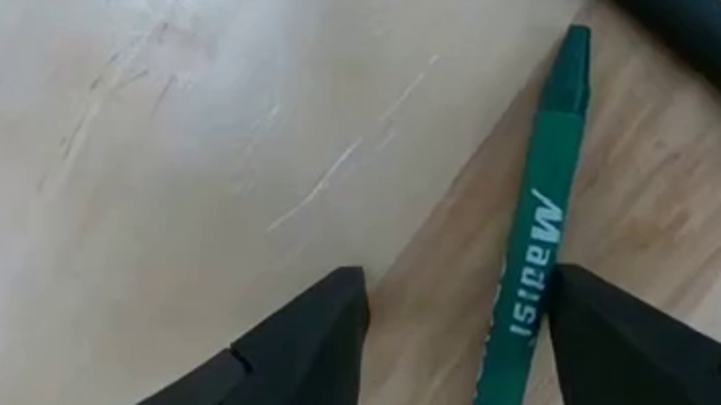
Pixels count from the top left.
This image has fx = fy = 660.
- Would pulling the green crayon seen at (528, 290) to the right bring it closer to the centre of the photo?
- No.
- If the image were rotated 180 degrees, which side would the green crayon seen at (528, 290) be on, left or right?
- Left.
